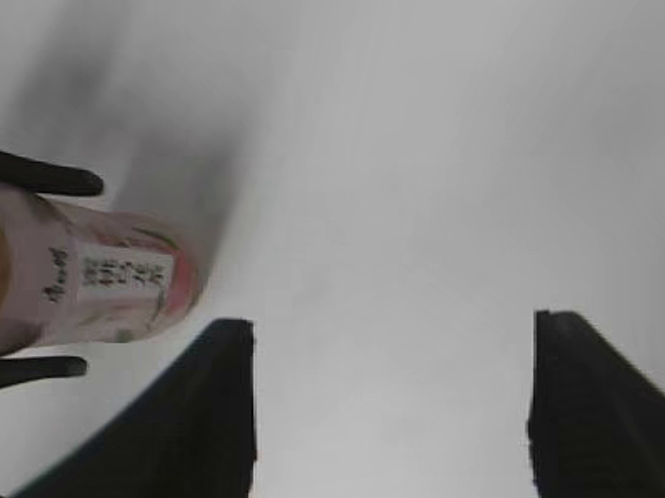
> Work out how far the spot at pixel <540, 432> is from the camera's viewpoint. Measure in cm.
11.3 centimetres.
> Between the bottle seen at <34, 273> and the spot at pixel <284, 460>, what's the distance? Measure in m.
0.192 metres.
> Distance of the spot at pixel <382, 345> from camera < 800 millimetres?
Yes.
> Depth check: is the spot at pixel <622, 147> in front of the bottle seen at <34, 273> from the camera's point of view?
No.
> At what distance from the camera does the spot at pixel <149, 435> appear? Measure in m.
0.088 metres.
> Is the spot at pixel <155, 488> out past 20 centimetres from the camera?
No.
